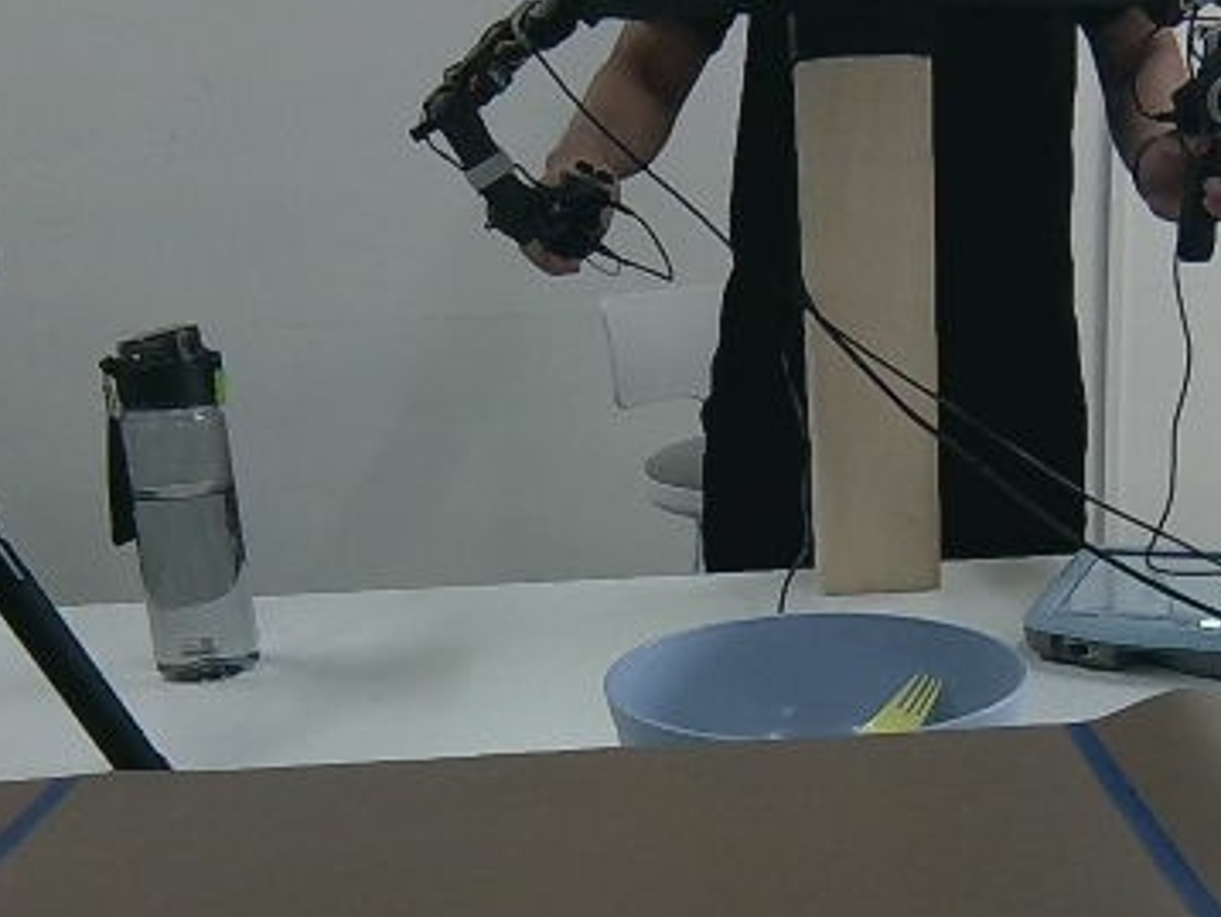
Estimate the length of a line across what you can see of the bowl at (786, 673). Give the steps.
Physical span ≈ 19.7 cm
Edge pixels: (604, 686), (1023, 662)
Apparent span = √((1023 − 604)² + (686 − 662)²) = 420 px
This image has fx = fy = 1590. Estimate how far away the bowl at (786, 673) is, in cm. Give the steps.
Distance = focal length × physical span ÷ apparent span = 1590 × 19.7 ÷ 420 = 74.6 cm
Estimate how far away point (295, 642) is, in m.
1.153
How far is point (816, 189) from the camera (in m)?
1.145
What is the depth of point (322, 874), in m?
0.528
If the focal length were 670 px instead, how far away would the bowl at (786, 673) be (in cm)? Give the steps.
Distance = focal length × physical span ÷ apparent span = 670 × 19.7 ÷ 420 = 31.4 cm
